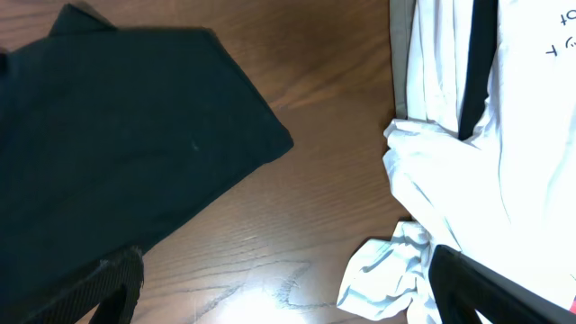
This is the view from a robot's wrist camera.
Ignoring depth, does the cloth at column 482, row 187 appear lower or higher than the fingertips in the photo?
higher

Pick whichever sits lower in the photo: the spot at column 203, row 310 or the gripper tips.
the spot at column 203, row 310

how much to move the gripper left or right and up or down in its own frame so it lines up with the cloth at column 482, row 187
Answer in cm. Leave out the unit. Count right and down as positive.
(19.4, 7.2)

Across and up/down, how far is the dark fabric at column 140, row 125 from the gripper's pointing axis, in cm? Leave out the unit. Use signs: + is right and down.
(-17.6, 3.6)

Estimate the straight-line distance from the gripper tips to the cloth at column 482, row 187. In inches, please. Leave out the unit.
10.8

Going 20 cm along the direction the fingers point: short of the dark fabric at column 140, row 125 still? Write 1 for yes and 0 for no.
1

